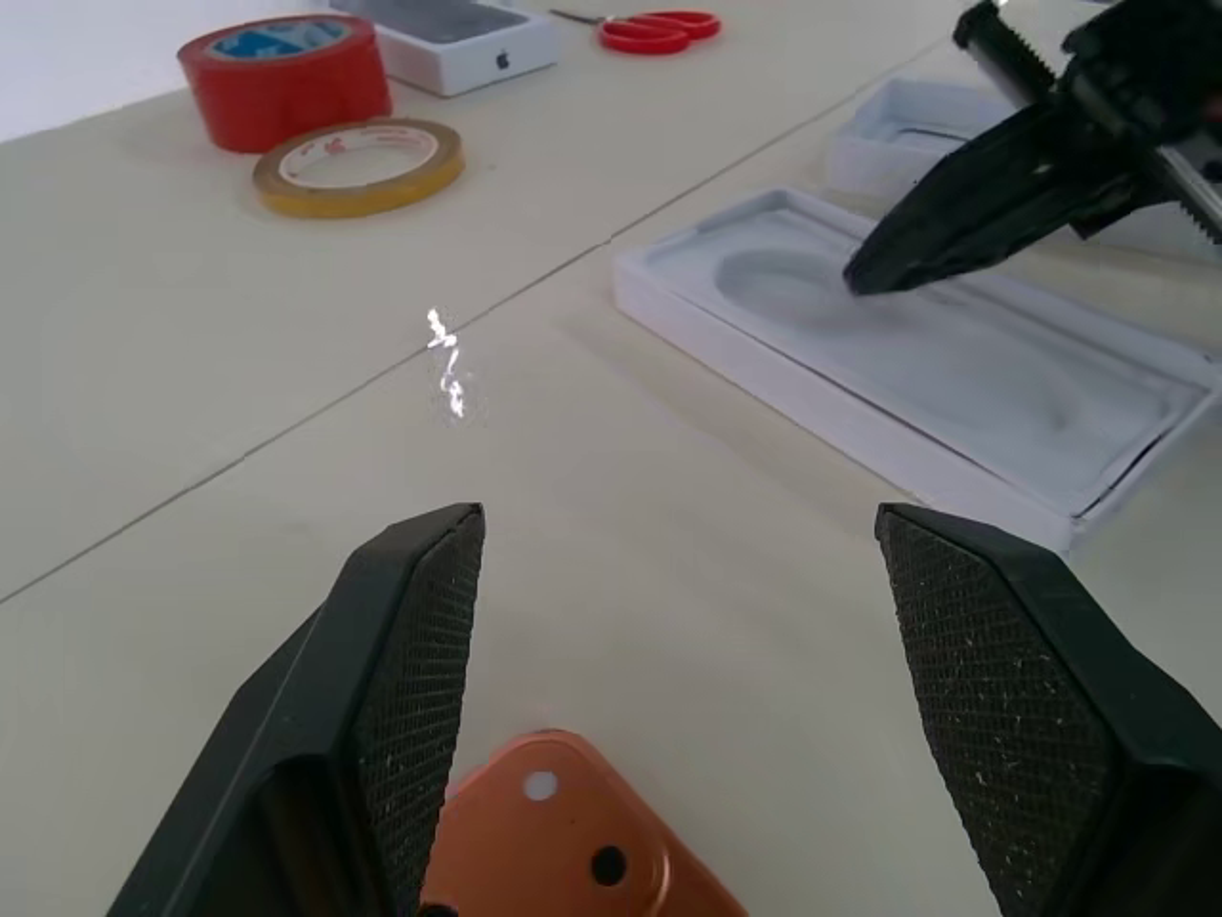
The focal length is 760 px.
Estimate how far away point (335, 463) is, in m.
0.23
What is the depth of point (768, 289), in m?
0.28
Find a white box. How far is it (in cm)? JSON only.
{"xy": [1020, 409], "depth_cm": 21.8}
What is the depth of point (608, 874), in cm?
13.3
